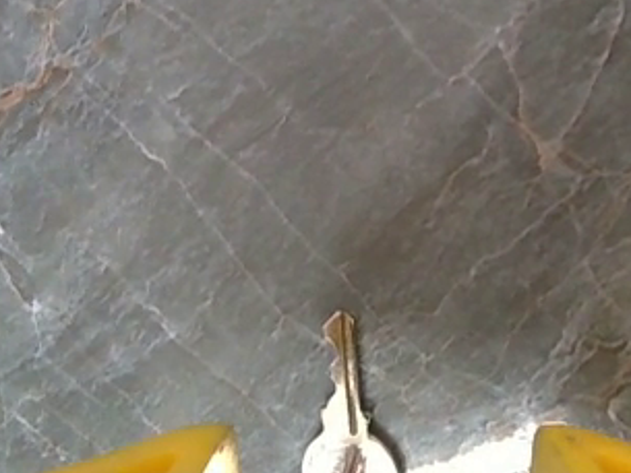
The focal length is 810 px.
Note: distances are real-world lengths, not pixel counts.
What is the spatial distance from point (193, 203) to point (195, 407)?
32 millimetres

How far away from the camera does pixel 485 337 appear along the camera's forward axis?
105mm

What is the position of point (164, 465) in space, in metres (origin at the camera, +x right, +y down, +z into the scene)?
(-0.015, 0.023, 0.085)

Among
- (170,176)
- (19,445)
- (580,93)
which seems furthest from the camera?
(19,445)

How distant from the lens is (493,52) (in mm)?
95

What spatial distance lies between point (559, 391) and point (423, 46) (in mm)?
47

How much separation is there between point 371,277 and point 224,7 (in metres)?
0.041

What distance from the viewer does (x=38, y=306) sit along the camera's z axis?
132mm

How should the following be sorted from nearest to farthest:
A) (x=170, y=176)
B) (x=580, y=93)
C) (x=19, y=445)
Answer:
(x=580, y=93) → (x=170, y=176) → (x=19, y=445)

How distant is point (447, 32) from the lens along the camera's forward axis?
0.096m

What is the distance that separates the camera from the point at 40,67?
0.391 feet

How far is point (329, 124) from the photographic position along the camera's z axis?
0.344 feet

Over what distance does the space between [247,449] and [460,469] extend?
3.2cm

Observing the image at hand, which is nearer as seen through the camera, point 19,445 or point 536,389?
point 536,389

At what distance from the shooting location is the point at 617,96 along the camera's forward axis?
3.57 inches

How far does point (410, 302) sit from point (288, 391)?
0.024 m

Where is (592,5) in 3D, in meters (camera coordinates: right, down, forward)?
(0.032, -0.027, 0.089)

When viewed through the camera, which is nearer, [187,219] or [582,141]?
[582,141]

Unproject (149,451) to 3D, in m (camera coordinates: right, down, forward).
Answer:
(-0.017, 0.022, 0.088)

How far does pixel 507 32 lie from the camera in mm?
93

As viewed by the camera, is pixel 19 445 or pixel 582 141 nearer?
pixel 582 141

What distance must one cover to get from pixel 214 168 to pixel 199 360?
0.029 meters

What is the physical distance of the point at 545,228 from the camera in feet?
0.322
